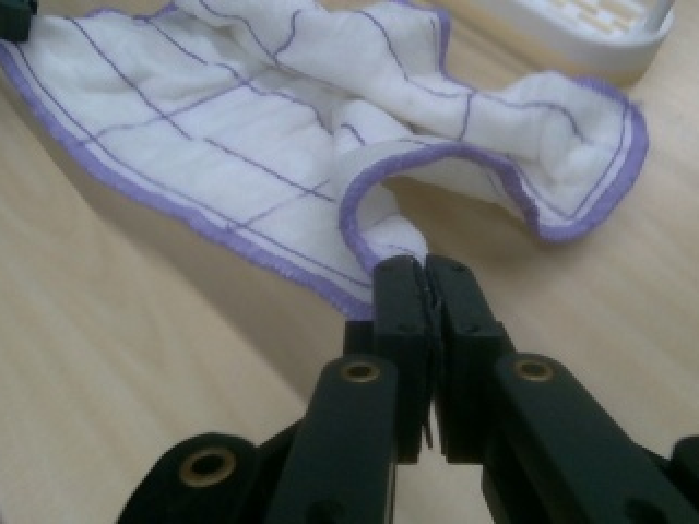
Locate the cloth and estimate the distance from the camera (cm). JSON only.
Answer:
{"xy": [271, 118], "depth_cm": 21.8}

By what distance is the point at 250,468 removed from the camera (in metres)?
0.06

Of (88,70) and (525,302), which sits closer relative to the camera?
(525,302)

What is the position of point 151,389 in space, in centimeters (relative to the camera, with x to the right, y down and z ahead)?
(-6.9, 4.5, 16.9)

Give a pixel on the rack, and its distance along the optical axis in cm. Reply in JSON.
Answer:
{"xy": [577, 29], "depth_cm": 22.4}

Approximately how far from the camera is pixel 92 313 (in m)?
0.18

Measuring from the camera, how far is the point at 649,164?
21.2 cm

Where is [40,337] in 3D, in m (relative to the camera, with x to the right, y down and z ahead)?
(-0.115, 0.028, 0.181)

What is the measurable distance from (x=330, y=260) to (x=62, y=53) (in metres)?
0.17

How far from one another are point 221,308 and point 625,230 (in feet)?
0.56

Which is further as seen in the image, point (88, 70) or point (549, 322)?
point (88, 70)

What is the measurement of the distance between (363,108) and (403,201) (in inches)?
1.73

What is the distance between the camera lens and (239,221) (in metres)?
0.19

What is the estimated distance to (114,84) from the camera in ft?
0.74

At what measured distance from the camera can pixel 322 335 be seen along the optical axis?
17.7 centimetres

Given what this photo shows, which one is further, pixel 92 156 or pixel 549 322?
pixel 92 156

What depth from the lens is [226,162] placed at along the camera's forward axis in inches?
8.01

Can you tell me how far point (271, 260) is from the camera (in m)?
0.17

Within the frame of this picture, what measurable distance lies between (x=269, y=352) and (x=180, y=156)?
0.315 ft
